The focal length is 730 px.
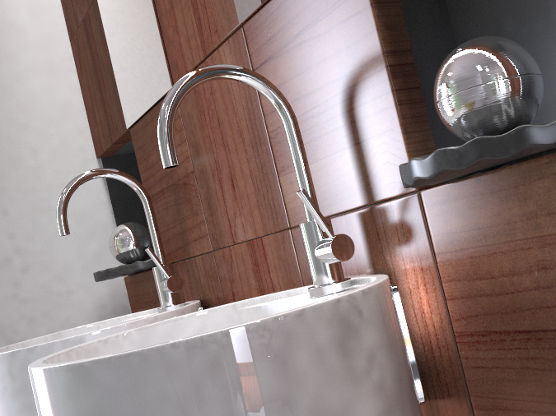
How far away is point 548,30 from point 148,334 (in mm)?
641

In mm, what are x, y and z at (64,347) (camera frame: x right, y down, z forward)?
(-344, 226, 1210)

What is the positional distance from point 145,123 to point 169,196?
0.17 m

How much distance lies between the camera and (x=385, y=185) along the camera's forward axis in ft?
2.86

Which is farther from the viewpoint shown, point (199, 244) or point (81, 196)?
point (81, 196)

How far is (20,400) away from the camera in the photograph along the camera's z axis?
122 cm

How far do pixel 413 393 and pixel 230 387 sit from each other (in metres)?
0.24

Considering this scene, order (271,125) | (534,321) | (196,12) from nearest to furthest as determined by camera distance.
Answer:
1. (534,321)
2. (271,125)
3. (196,12)

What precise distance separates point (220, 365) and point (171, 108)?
341mm

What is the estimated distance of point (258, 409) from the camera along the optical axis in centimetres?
65

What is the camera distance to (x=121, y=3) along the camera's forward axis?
155 centimetres

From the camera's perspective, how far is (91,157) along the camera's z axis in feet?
6.38

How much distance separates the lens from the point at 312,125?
39.0 inches

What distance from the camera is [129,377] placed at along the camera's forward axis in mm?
661

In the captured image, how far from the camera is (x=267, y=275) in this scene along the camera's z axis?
1.19 m

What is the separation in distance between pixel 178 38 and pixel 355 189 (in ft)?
1.87

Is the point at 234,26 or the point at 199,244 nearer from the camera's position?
the point at 234,26

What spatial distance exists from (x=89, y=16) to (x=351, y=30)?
108 centimetres

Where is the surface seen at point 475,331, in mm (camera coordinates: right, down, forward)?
(213, 134, 775)

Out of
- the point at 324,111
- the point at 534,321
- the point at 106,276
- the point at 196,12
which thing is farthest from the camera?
the point at 106,276

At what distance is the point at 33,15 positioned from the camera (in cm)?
194

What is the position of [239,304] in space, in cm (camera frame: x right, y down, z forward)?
(-5, 14, 105)

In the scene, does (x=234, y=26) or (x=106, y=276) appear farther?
(x=106, y=276)
